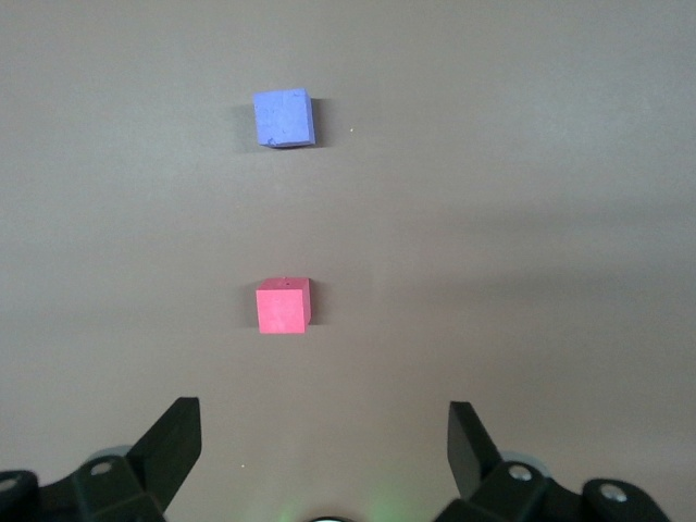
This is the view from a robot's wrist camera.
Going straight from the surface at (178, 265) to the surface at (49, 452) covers 0.394 metres.
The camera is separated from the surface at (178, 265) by 0.595 metres.
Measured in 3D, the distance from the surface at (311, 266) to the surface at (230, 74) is 0.270 metres.
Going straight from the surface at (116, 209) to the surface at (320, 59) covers 0.342 metres.
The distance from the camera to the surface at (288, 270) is 0.589 metres.
